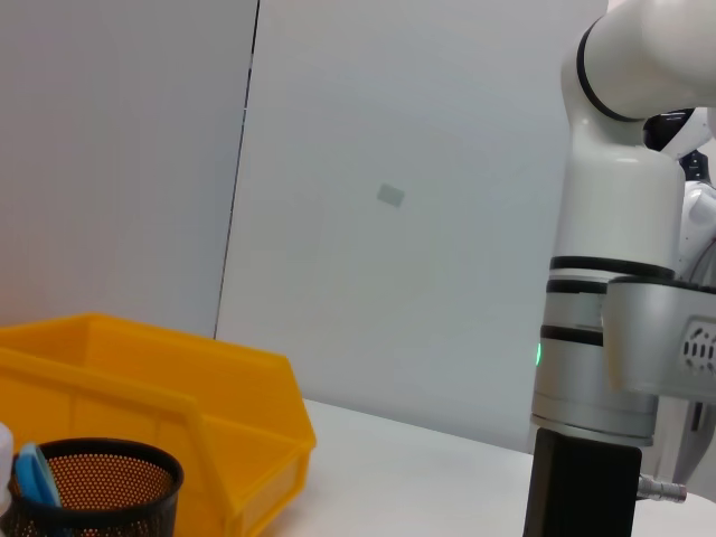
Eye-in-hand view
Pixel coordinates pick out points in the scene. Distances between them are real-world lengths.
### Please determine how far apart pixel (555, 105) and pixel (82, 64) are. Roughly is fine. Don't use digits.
forty-eight centimetres

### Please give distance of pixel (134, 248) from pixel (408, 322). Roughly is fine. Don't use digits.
thirty-two centimetres

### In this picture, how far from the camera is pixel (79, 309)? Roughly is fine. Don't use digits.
sixty-one centimetres

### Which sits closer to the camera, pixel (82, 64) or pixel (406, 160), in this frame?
pixel (82, 64)

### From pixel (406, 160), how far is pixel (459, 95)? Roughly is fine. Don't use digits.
nine centimetres

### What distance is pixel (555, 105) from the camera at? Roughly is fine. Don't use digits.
seventy-five centimetres

